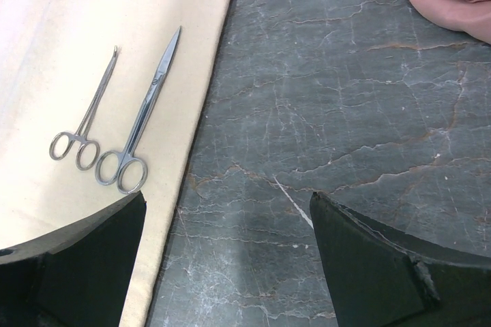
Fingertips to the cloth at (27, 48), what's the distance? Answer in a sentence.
I'd put it at 34.8 centimeters.

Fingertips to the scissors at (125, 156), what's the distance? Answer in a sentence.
I'd put it at 13.8 centimeters.

